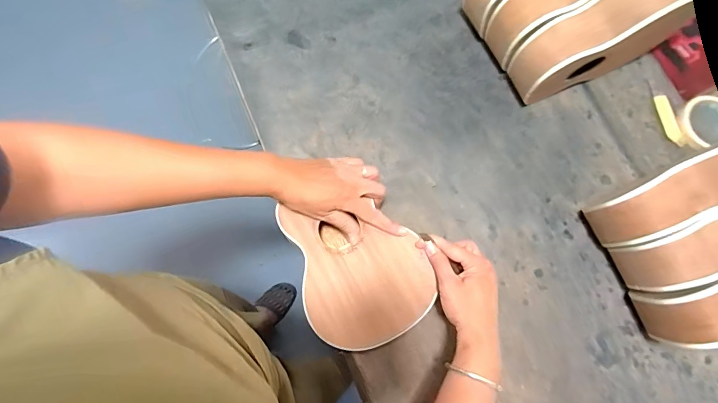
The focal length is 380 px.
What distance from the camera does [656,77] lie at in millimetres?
634

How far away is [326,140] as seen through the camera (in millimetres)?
601

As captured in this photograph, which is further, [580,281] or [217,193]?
[580,281]

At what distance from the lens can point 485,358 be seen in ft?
1.308

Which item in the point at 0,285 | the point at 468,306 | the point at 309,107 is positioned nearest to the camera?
the point at 0,285

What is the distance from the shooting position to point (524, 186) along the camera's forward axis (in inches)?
23.20

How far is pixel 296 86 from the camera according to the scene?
618mm

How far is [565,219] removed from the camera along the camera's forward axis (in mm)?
581

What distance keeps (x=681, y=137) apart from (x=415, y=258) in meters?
0.480

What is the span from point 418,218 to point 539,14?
12.69 inches

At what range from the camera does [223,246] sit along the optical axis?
49.13 inches

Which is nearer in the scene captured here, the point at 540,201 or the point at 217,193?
the point at 217,193

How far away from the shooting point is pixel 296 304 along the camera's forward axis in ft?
4.264

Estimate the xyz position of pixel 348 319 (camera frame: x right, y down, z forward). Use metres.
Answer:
(-0.013, 0.147, 0.477)

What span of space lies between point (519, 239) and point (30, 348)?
1.826ft

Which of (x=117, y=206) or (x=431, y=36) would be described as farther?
(x=431, y=36)

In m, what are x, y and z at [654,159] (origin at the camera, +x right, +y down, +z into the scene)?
(0.467, -0.067, 0.604)

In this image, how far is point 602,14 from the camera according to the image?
1.622 ft

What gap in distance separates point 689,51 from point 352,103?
0.527m

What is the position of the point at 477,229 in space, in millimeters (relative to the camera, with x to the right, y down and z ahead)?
(180, 42, 578)

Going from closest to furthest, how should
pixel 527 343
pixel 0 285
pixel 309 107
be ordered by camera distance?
pixel 0 285
pixel 527 343
pixel 309 107

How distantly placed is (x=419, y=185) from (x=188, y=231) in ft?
2.929

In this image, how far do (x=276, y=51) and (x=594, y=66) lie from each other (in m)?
0.490
